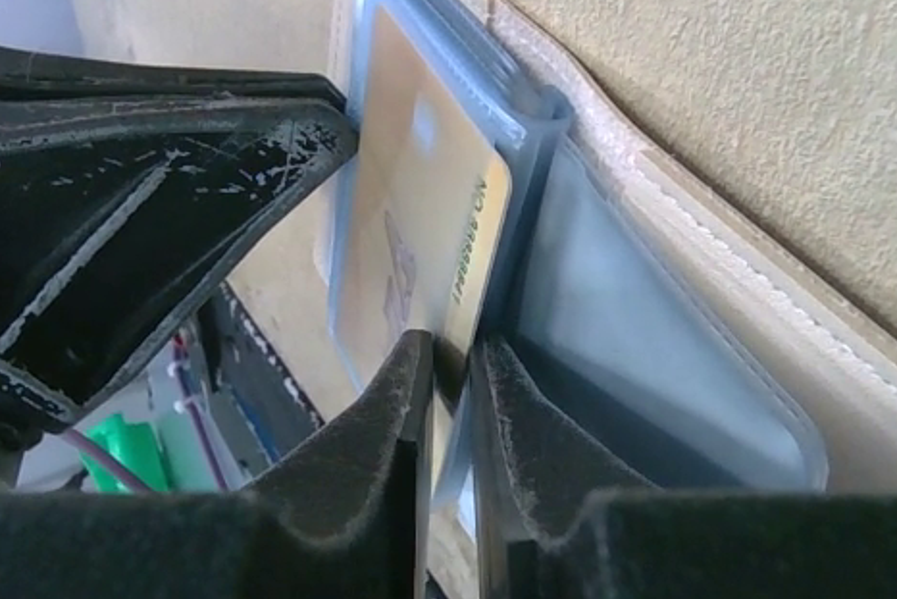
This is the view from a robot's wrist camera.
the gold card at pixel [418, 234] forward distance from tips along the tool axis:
1.6 cm
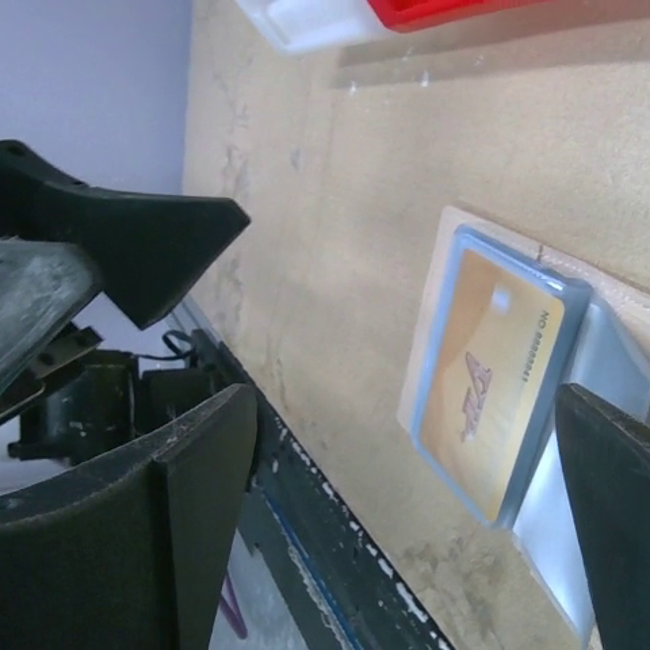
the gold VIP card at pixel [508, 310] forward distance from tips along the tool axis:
4.7 cm
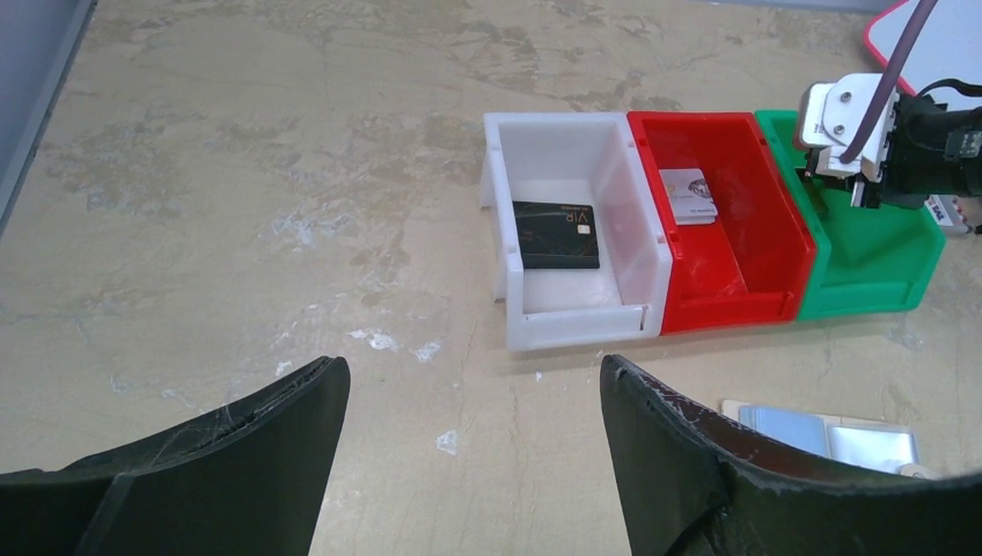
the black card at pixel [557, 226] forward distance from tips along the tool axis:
25.2 cm
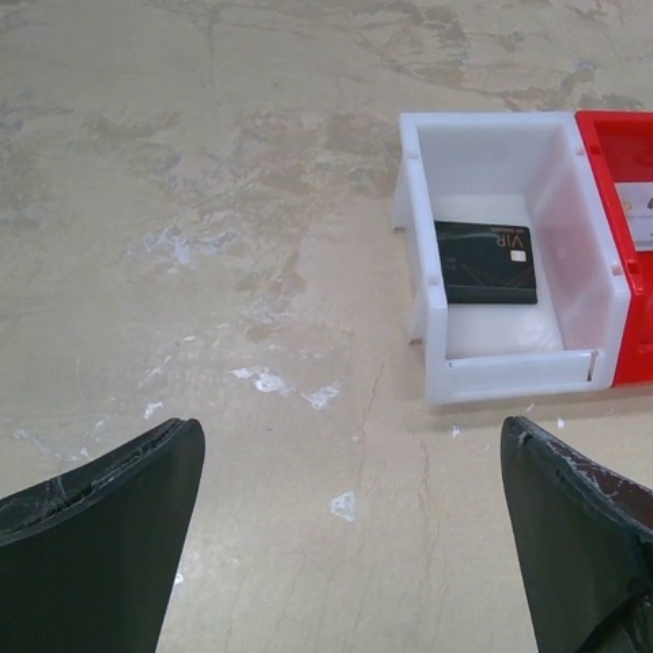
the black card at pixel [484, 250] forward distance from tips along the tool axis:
24.9 cm
